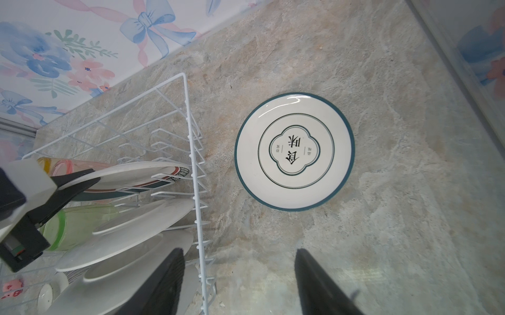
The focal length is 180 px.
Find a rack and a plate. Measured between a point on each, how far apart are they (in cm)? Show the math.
Rack: pixel (118, 151), depth ≈ 45.9 cm
Plate: pixel (295, 139), depth ≈ 28.5 cm
Gap in the image plane ≈ 40.3 cm
Depth gap = 45.9 − 28.5 = 17.4 cm
Distance = √(gap in the image plane² + depth gap²) = √(40.3² + 17.4²) = 43.9 cm
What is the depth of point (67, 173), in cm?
31.7
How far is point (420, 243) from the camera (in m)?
0.208
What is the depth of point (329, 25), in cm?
31.7
